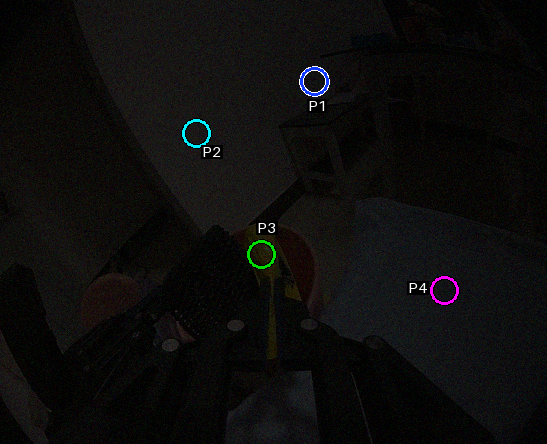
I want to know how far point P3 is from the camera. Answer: Approximately 13.2 centimetres.
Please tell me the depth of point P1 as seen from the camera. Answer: Roughly 107.1 centimetres.
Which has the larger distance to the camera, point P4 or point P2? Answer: Farther: point P2
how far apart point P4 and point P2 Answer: Around 90.1 centimetres, point to point.
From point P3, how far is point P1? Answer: Straight line: 138.3 centimetres.
